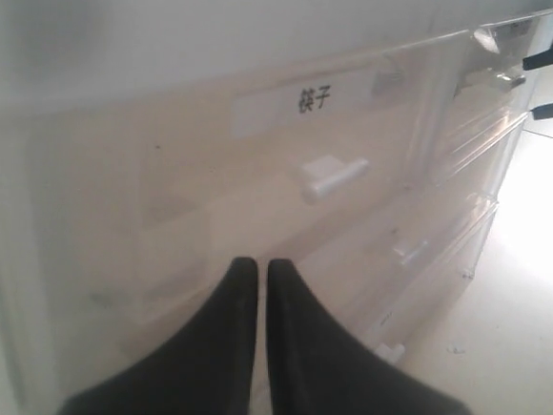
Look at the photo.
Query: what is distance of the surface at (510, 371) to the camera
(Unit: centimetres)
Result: The depth is 32.2 centimetres.
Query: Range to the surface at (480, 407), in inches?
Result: Approximately 11.7 inches.
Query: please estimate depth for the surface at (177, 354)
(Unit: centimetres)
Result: Maybe 7.2 centimetres.
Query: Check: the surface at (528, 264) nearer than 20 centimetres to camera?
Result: No.
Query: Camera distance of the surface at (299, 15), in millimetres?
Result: Its depth is about 91 millimetres.
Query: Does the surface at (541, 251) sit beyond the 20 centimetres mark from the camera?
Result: Yes.
